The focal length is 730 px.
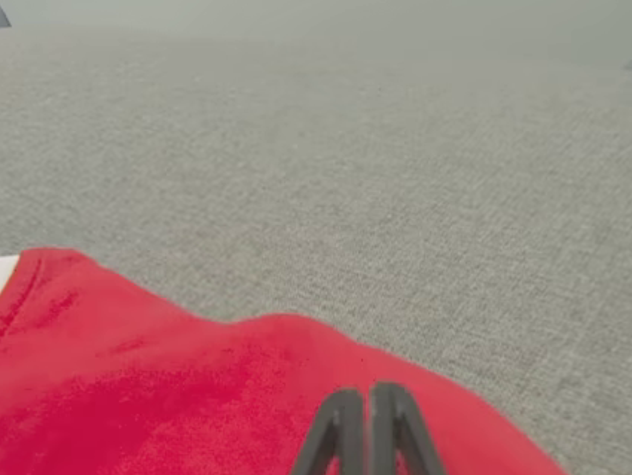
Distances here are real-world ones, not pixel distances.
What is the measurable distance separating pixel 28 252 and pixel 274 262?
71 millimetres

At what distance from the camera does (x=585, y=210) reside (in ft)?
0.712

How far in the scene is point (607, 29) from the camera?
1.916 feet

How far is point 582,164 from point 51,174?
0.206 meters

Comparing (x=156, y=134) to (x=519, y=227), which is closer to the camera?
(x=519, y=227)

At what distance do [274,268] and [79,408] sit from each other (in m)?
0.084

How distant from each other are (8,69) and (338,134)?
264 millimetres

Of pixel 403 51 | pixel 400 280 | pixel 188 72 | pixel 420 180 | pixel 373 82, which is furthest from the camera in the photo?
pixel 403 51

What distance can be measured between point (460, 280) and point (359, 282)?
29 millimetres

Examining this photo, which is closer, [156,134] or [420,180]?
[420,180]

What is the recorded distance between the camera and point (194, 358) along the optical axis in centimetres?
15.6

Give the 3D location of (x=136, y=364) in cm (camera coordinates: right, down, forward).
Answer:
(-3.9, 2.7, 15.8)

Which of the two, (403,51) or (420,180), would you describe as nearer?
(420,180)

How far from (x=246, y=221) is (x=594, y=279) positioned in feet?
0.373

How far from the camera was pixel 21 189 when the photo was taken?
0.305 m

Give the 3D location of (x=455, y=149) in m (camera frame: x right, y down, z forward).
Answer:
(0.049, -0.031, 0.265)

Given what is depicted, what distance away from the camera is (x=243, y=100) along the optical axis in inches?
13.55

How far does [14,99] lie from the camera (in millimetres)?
411

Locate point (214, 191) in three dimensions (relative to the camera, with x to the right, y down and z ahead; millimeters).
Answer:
(-36, -16, 271)

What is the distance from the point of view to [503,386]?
6.46 inches

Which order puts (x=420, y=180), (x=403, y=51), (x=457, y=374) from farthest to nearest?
(x=403, y=51) → (x=420, y=180) → (x=457, y=374)

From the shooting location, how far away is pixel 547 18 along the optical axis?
24.04 inches

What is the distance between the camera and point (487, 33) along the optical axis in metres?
0.654
